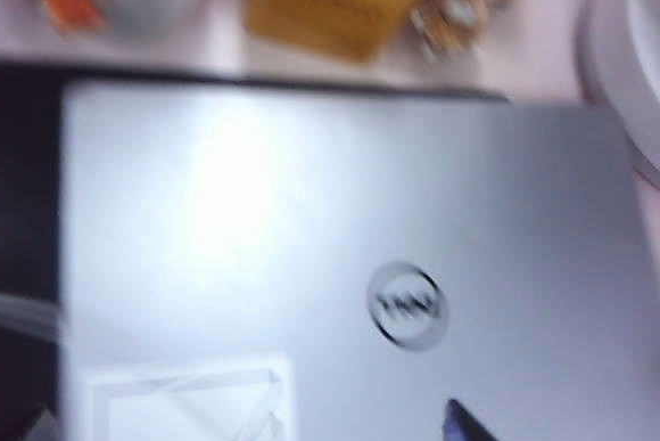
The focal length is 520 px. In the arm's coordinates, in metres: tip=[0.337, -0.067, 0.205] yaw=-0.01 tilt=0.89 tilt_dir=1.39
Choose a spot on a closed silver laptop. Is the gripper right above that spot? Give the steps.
Closed silver laptop: pixel (330, 231)
Where the gripper would land: (213, 391)
Offset right in the image ~ 0.053 m
Offset up in the image ~ 0.078 m
Image right, in the arm's axes = (cos(yaw), sin(yaw)) = (cos(-0.01), sin(-0.01)) = (1.000, -0.010)
Image up, in the arm's axes = (-sin(yaw), cos(yaw)) = (0.010, 1.000)
Move = offset right * image right + offset up * image up = 0.053 * (1.000, -0.010) + 0.078 * (0.010, 1.000) = (0.054, 0.077) m
New position = tip + move = (0.337, -0.067) + (0.054, 0.077) = (0.391, 0.010) m
Length of the move = sqrt(0.054**2 + 0.077**2) = 0.094 m
Lined up (within 0.02 m)? 0.094 >= 0.02, so no
